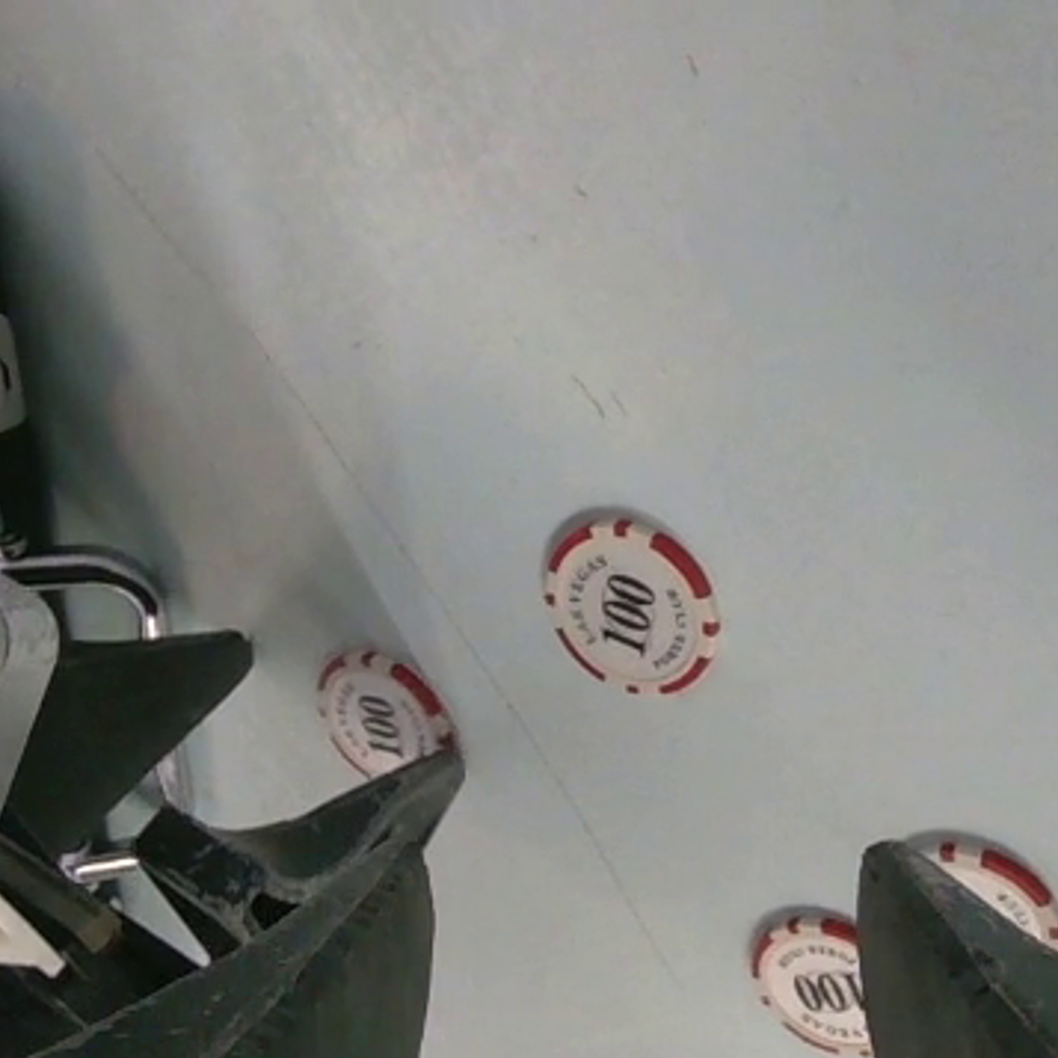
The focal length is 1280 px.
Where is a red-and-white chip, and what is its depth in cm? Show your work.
Pixel: (629, 591)
Endpoints: (563, 536), (701, 674)
Size in pixels = √((701 - 563)² + (674 - 536)²) = 195 px
Real size ≈ 4.1 cm
Depth = focal length · real size / size in pixels = 1280 · 4.1 / 195 = 26.9 cm
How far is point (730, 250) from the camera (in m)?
0.22
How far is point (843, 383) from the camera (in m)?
0.22
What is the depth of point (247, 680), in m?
0.34
